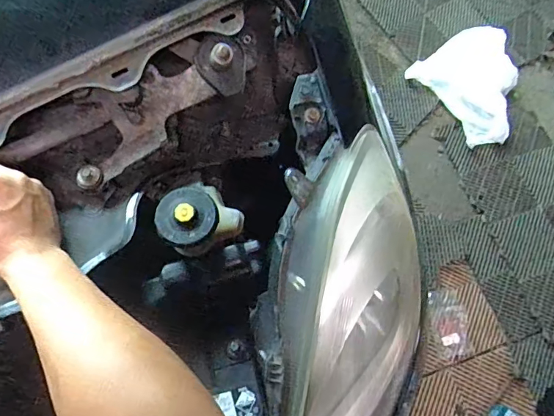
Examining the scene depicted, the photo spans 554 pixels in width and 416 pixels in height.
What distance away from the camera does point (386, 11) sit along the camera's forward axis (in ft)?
6.072

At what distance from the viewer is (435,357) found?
4.491 feet

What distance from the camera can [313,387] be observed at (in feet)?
1.606

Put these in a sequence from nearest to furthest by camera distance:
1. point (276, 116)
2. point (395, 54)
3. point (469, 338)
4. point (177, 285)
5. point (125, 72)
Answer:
point (125, 72) < point (177, 285) < point (276, 116) < point (469, 338) < point (395, 54)

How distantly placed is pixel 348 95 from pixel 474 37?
4.908 ft

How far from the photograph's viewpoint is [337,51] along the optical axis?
0.514 m

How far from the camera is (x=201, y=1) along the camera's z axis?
0.491 m

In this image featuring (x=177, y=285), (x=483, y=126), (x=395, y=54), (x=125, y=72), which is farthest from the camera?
(x=395, y=54)

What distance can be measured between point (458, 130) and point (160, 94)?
4.466 feet

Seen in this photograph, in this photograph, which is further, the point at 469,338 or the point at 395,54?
the point at 395,54

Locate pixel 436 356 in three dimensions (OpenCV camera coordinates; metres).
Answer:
(0.487, 0.453, 1.368)

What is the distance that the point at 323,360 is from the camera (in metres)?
0.489

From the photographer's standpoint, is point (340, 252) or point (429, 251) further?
point (429, 251)

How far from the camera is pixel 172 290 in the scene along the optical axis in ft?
1.753

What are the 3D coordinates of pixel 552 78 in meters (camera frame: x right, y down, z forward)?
(1.078, -0.508, 1.736)

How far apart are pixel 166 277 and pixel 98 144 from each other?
200 mm

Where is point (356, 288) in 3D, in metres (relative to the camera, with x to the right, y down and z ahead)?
(0.090, 0.090, 0.500)

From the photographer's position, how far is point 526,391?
1.350 metres

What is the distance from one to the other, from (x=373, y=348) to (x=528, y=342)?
1062 mm

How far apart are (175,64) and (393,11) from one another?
1.601m

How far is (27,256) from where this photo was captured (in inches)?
16.45

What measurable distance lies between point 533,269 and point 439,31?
99.1 centimetres

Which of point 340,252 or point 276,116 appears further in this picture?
point 276,116
